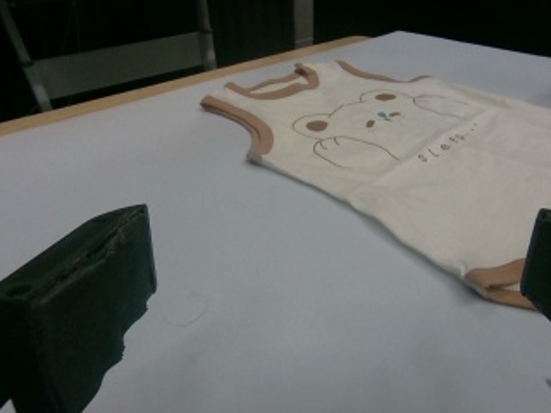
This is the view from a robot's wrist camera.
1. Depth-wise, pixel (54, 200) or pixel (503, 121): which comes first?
Pixel (54, 200).
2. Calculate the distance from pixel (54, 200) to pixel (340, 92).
Roughly 30.5 centimeters.
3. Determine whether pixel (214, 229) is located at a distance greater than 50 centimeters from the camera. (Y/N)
N.
